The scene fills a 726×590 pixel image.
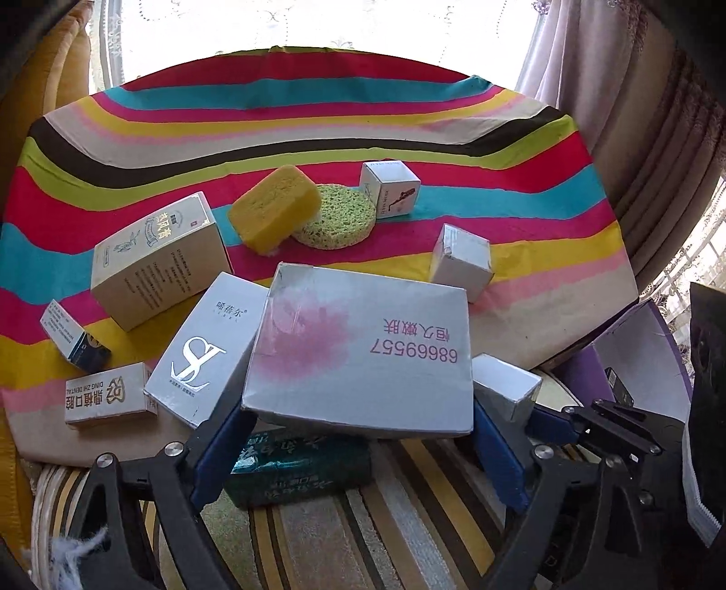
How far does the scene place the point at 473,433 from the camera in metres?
0.095

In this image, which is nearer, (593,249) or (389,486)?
(389,486)

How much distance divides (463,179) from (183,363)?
0.376 meters

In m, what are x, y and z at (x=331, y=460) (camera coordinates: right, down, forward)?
(-0.011, 0.062, 0.107)

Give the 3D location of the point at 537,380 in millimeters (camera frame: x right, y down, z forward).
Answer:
(88, 33, 115)

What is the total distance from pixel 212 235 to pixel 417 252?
160 mm

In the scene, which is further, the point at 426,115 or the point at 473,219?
the point at 426,115

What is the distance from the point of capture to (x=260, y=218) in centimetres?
18.1

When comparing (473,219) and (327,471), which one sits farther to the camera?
(473,219)

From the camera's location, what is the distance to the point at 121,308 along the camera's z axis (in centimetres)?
13.6

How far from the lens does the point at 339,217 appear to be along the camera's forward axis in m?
0.218

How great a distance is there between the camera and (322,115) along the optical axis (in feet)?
1.377

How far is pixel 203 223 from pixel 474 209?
0.904 feet

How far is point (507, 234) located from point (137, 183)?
46.3 cm

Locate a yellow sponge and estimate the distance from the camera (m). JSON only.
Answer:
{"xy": [275, 207], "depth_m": 0.181}

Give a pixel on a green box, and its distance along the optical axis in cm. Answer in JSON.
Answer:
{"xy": [300, 468], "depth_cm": 10.3}

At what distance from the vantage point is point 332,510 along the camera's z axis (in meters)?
0.106

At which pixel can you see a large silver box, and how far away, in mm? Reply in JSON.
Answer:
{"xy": [363, 350], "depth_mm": 103}

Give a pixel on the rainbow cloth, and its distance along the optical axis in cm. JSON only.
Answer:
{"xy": [318, 127], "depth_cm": 38.2}

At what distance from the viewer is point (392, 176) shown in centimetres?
22.2

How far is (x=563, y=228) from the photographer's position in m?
0.319

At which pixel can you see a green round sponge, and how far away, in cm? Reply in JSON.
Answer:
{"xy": [338, 223], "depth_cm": 21.4}
